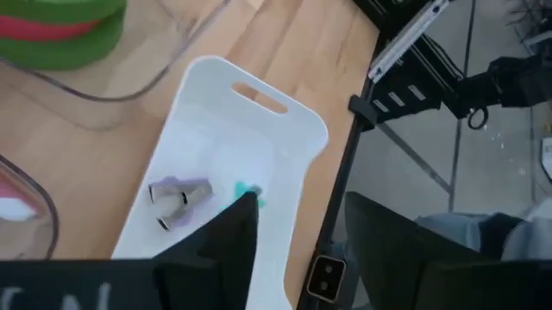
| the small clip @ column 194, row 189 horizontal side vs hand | Left |
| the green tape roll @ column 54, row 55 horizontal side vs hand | Left |
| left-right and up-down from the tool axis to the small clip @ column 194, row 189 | Left: 9.0 cm; down: 6.4 cm |
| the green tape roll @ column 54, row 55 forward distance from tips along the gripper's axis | 12.7 cm |
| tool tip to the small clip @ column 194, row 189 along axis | 14.1 cm |
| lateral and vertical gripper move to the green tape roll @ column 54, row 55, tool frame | Left: 18.1 cm; up: 5.7 cm |
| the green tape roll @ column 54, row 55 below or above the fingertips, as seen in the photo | Above |
